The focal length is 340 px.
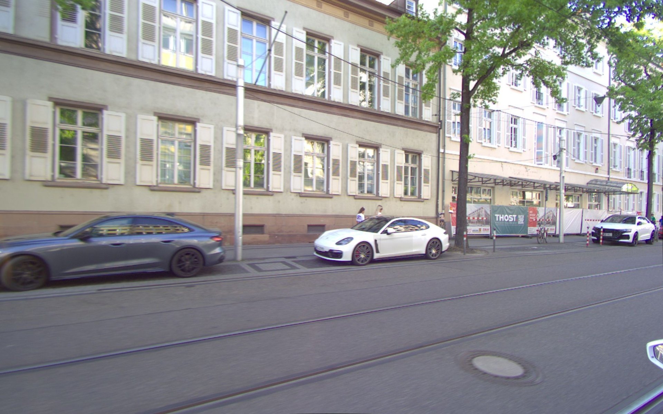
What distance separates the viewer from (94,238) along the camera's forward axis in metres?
7.04

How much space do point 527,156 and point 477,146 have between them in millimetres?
5333

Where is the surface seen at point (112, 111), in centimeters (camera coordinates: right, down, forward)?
(-743, -314, 1139)

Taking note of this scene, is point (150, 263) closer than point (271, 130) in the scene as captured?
Yes

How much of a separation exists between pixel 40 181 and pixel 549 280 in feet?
47.2

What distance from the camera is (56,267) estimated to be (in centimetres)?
666

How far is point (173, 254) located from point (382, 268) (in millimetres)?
5152

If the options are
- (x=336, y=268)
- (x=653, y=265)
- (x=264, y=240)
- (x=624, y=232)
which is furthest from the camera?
(x=624, y=232)

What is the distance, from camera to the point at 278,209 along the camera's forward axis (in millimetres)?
14428

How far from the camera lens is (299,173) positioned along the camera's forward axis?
48.8ft

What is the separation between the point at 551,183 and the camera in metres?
22.8

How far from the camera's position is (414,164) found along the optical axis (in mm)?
18702

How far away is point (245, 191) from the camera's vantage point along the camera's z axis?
13722 millimetres

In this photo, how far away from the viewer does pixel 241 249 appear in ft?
38.8

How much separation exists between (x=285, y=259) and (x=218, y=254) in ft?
7.10

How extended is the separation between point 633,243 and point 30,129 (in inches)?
1035

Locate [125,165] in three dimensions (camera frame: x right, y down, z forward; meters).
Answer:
(-7.12, -1.45, 11.64)

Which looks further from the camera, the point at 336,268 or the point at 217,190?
the point at 217,190

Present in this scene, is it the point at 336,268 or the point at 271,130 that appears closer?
the point at 336,268

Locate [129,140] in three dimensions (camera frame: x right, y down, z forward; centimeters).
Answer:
(-702, -229, 1167)

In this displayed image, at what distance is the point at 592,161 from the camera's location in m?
28.3

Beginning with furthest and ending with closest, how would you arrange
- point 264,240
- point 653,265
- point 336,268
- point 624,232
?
point 624,232
point 264,240
point 653,265
point 336,268

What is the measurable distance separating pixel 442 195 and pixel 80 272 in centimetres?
1703
